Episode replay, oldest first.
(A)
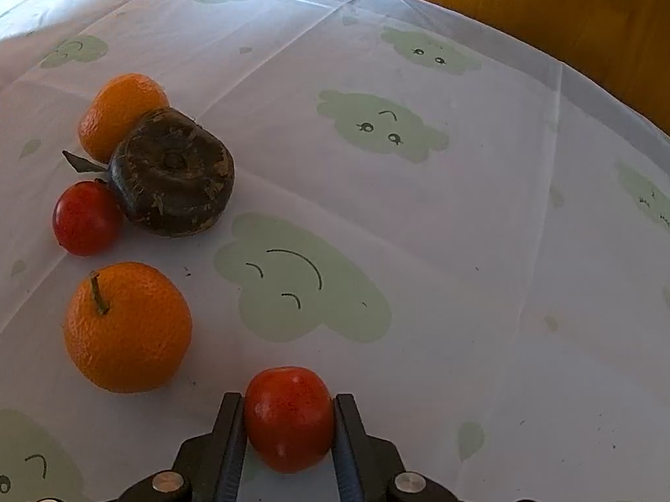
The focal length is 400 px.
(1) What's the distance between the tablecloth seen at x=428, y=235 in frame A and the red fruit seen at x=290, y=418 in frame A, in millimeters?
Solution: approximately 95 mm
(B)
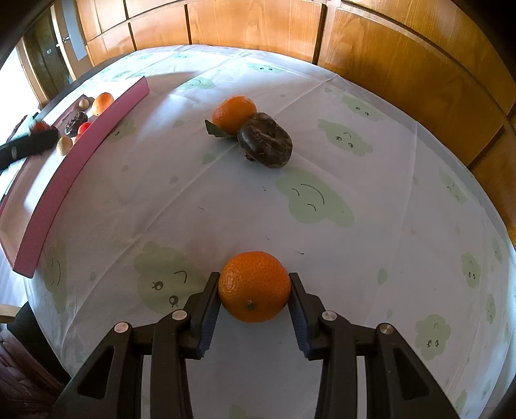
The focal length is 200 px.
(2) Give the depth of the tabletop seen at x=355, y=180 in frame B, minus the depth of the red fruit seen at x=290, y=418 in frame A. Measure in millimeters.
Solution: 58 mm
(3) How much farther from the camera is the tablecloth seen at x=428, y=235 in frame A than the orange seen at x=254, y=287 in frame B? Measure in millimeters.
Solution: 63 mm
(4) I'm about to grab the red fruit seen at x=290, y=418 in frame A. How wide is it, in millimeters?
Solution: approximately 25 mm
